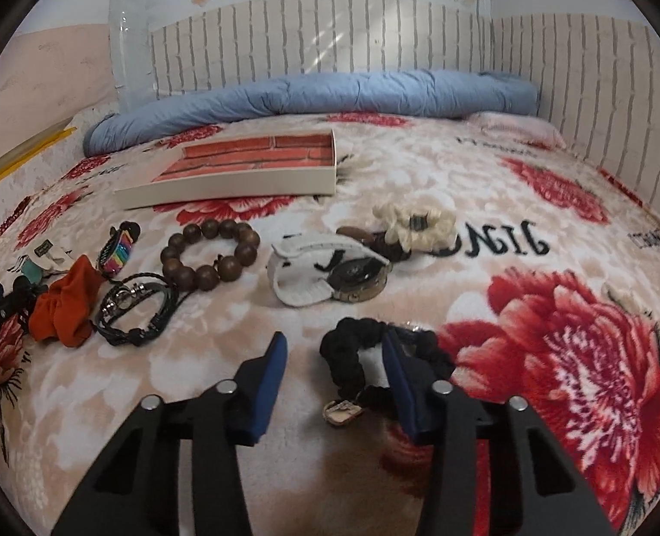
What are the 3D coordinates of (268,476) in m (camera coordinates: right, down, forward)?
(-0.026, 0.089, 0.085)

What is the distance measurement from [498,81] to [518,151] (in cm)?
43.4

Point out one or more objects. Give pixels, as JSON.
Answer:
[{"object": "black braided hair tie", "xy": [353, 360]}]

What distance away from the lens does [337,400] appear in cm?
10.8

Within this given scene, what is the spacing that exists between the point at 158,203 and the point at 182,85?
1251 millimetres

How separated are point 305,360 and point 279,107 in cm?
91.0

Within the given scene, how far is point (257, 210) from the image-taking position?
28.5cm

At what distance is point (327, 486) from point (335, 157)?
1.098 feet

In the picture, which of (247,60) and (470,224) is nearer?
(470,224)

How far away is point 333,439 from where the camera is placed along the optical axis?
10.1 centimetres

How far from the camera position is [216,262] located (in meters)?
0.208

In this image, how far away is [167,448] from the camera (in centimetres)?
5.3

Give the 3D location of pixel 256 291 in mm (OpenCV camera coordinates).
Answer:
(-52, 17, 183)

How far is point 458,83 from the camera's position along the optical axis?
2.338ft

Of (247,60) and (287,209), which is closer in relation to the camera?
(287,209)

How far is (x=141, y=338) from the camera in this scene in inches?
5.26

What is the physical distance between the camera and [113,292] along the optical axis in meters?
0.154

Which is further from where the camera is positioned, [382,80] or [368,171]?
[382,80]
